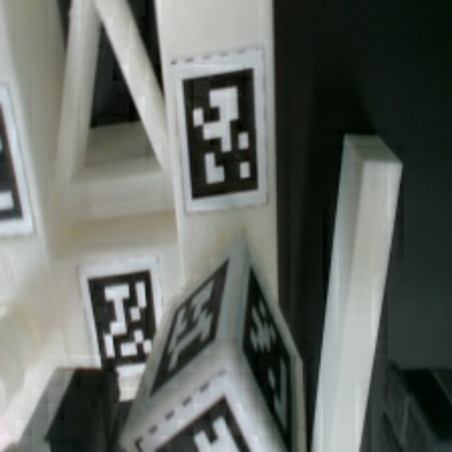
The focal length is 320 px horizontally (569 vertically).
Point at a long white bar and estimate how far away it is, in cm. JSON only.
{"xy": [370, 174], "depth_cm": 16.5}
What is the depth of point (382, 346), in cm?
22.7
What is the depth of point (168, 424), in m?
0.069
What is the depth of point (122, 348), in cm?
10.9
